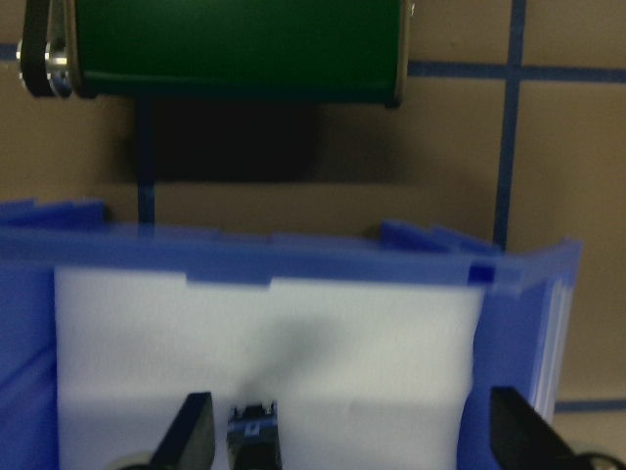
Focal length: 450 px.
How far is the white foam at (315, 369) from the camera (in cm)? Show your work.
Physical span: about 25.4 cm
Endpoints: (59, 369), (470, 369)
Span in pixels = 470 - 59 = 411 px
Depth = focal length * physical span / span in pixels = 450 * 25.4 / 411 = 27.8 cm
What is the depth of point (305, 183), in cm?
29.7
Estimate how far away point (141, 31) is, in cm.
20.9
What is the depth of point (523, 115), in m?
0.30
